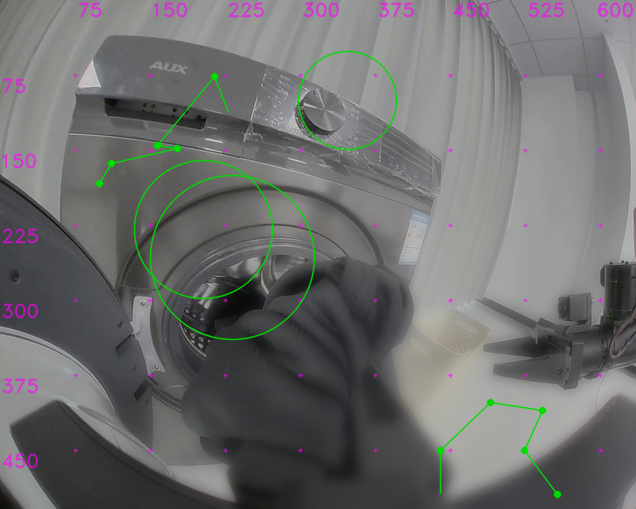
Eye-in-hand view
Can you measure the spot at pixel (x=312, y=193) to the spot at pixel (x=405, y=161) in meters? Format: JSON {"answer_m": 0.179}
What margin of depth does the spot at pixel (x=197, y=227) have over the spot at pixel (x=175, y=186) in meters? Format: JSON {"answer_m": 0.033}
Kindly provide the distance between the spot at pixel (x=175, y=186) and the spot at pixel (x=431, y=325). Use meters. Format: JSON {"answer_m": 1.006}
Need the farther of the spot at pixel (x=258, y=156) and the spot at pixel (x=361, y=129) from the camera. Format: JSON {"answer": "spot at pixel (x=361, y=129)"}
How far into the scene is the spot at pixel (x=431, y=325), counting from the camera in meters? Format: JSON {"answer_m": 0.826}
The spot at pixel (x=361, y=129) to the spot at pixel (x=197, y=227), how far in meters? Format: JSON {"answer_m": 0.251}
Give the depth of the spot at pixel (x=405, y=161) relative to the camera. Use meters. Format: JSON {"answer_m": 0.305}
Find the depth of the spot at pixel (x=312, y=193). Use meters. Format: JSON {"answer_m": 0.259}
